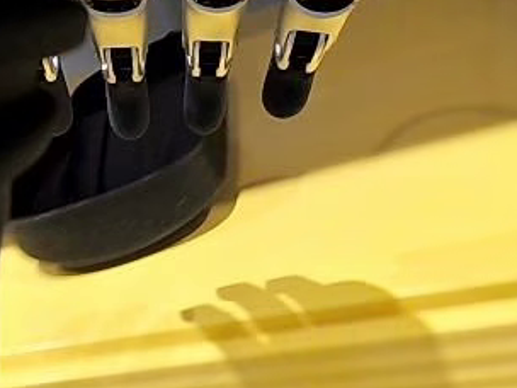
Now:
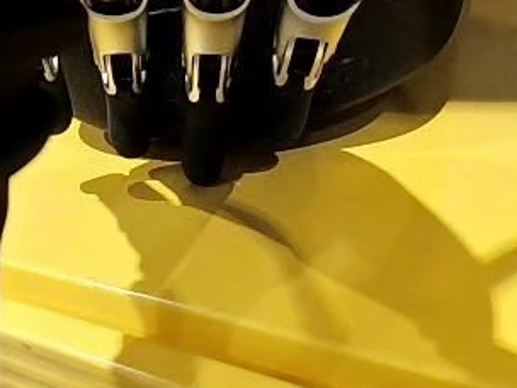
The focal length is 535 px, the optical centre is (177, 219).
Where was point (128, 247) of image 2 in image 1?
[109, 321]
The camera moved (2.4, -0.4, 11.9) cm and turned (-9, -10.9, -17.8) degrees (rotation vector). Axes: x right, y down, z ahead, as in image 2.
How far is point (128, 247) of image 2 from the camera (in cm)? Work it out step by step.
Match in image 1: (109, 321)
Lens distortion: small
Corrected for the turn = (109, 321) rotated by (9, 10.9, 17.8) degrees = (196, 227)
Parallax in x = 196 - 128 = 68 px
Pixels from centre = 196 - 177 = 19 px
Depth = (focal length * move right - pixels from centre * move ahead) / parallax = (535 * 2.4 - 19 * 11.9) / 68 = (1284 - 226.1) / 68 = 1057.9 / 68 = 15.6 cm
